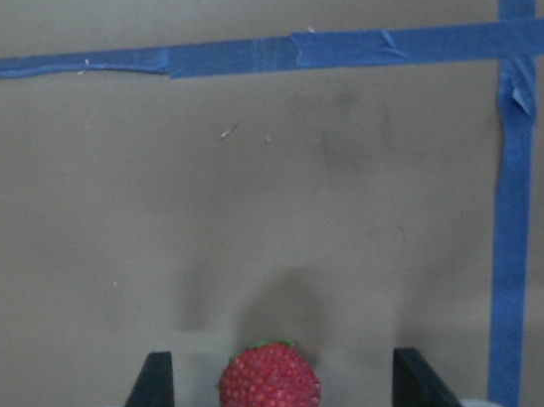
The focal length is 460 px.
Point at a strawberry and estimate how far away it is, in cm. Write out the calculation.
Position in the image: (270, 388)
Opposite edges: (220, 391), (319, 391)
Size in pixels = 319 − 220 = 99 px
True size ≈ 3.0 cm
Distance = focal length × true size ÷ size in pixels = 460 × 3.0 ÷ 99 = 13.9 cm
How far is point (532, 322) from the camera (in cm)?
14.5
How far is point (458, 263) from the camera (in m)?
0.145
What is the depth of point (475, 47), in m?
0.132
